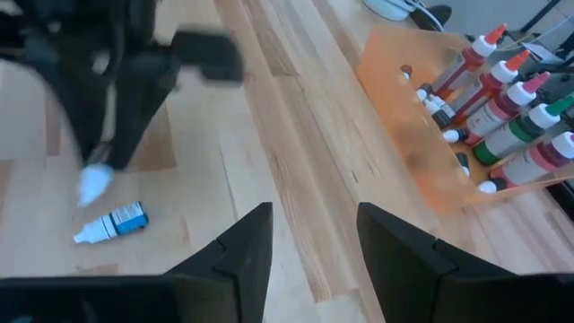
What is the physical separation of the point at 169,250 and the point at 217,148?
0.351 ft

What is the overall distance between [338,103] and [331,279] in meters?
0.222

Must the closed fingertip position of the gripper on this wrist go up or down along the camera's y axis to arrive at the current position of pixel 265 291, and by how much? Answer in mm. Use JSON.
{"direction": "down", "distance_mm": 20}

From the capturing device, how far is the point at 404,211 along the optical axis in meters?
0.321

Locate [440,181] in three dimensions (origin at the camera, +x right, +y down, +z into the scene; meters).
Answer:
(0.163, 0.020, 0.310)

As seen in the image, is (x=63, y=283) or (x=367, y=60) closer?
(x=63, y=283)

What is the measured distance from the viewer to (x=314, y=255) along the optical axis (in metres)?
0.263

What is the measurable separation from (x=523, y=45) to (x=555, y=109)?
3.120 meters

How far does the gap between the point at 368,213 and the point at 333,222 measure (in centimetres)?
19.8

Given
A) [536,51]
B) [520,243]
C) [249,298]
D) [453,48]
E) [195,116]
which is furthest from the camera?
[536,51]

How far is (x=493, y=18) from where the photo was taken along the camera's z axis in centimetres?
294.2

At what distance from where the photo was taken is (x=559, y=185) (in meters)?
0.410

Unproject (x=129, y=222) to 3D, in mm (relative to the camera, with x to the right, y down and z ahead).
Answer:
(-118, 44, 216)

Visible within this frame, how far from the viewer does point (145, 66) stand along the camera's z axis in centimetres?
18.8

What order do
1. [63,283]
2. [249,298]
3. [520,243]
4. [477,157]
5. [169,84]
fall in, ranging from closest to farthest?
[63,283] < [249,298] < [169,84] < [520,243] < [477,157]

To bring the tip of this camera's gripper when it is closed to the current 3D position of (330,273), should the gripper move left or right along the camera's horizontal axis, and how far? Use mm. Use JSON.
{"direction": "right", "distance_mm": 27}

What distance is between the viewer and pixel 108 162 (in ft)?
0.676

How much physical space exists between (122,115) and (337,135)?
230mm

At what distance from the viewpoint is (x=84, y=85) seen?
7.84 inches

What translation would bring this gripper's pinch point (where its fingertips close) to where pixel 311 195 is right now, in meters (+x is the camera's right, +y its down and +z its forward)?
(0.013, 0.014, 0.187)

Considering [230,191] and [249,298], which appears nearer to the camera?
[249,298]

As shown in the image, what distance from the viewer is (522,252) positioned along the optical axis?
341mm

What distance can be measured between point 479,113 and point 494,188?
4.08 inches

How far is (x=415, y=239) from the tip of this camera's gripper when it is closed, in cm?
4.1

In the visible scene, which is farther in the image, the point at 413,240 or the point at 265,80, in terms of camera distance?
the point at 265,80

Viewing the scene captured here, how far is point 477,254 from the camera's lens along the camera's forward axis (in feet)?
1.049

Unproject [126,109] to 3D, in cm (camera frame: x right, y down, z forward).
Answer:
(-11.2, -3.7, 20.0)
